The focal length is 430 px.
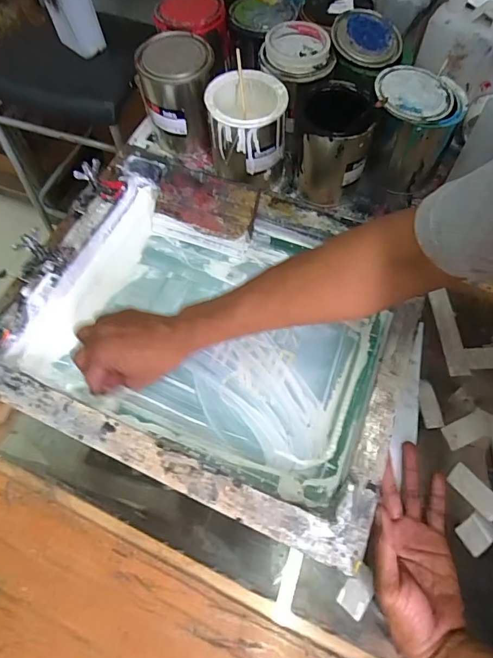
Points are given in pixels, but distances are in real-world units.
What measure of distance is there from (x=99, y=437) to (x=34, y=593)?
15.1 cm

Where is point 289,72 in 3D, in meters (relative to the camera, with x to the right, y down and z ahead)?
(0.059, -0.350, 0.538)

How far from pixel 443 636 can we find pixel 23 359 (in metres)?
0.510

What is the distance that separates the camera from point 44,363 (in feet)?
1.813

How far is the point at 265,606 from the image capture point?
0.467 m

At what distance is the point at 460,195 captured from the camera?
0.303 m

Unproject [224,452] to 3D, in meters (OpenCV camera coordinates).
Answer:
(-0.021, 0.125, 0.489)

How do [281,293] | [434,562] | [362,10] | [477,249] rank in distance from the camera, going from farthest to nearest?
1. [362,10]
2. [434,562]
3. [281,293]
4. [477,249]

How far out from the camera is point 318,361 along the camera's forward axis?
1.693 feet

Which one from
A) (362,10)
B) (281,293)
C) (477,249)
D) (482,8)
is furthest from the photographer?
(362,10)

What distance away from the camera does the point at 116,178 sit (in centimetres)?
60.8

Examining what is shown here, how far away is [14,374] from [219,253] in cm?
27.4

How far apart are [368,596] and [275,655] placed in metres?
0.100

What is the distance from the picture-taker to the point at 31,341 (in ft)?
1.831

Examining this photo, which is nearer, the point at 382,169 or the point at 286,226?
the point at 286,226

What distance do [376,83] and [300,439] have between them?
0.460 m

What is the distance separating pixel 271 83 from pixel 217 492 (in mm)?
496

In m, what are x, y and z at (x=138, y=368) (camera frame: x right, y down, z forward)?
(-0.108, 0.035, 0.463)

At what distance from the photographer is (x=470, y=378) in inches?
21.21

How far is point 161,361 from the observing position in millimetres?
458

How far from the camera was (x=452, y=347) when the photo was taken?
547 millimetres

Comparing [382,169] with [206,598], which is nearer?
[206,598]
